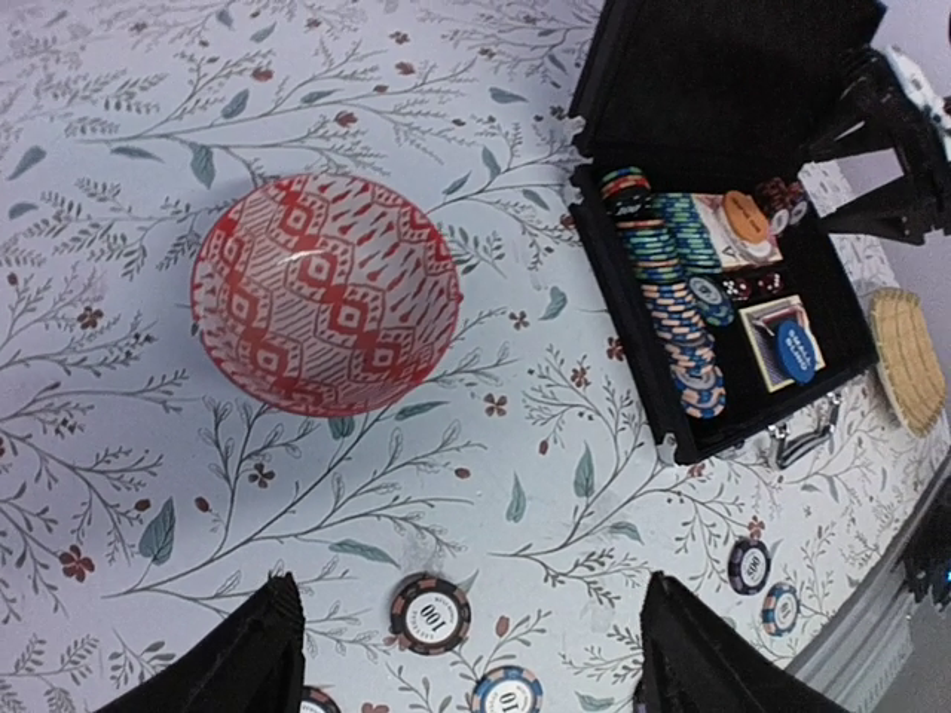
Query: How big is the sideways gap from the hand to the orange disc near (x=748, y=222), and which way?
Result: To line the gripper up with the orange disc near (x=748, y=222), it needs to move 8.6 in to the right.
Query: Up or down relative to the camera picture to get the arm pointing at the orange disc near (x=748, y=222)?
Result: In the camera picture, the vertical way to aim at the orange disc near (x=748, y=222) is up.
Query: how far do I still have to push forward to be even with the orange disc near (x=748, y=222)
Result: Ignoring sideways offset, the orange disc near (x=748, y=222) is ahead of the fingertips along the tool axis by 11.8 in.
